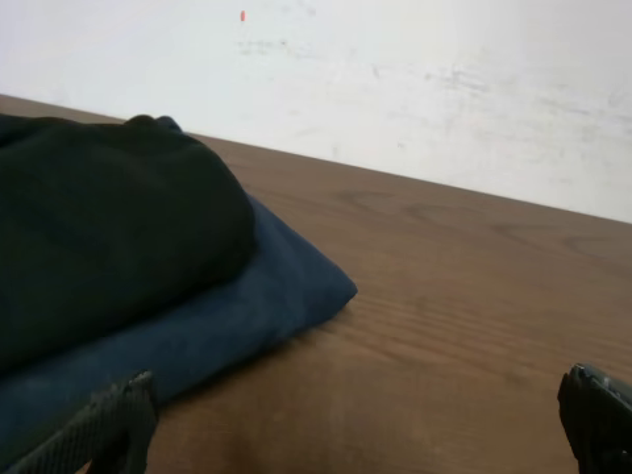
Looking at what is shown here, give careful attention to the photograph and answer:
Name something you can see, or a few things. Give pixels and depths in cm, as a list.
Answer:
- scuffed white wall (464, 92): 53.8 cm

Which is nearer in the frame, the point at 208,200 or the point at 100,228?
the point at 100,228

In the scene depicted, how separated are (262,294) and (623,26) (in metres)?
0.524

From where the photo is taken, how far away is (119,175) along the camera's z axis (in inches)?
8.48

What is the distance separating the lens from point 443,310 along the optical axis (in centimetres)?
37.5

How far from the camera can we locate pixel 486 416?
0.941ft

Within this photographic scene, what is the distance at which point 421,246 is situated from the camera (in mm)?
460

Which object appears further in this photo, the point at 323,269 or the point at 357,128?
the point at 357,128

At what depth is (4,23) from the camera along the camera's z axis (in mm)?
623

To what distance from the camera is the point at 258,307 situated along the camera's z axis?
0.262 m

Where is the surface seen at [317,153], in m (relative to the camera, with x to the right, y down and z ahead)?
(0.005, -0.121, 0.624)

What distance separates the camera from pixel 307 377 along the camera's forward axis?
300mm

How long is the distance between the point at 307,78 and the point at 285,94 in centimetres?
3.9

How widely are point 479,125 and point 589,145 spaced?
0.492 ft

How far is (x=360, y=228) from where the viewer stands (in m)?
0.476

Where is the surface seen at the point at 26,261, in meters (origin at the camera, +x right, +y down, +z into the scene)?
(-0.117, 0.010, 0.185)

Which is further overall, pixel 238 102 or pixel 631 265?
pixel 238 102

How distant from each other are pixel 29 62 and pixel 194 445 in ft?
2.078
